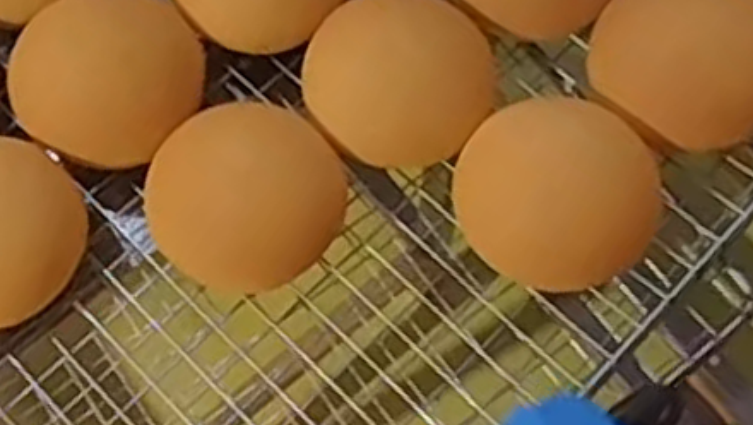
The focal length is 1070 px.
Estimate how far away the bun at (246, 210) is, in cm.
53.4
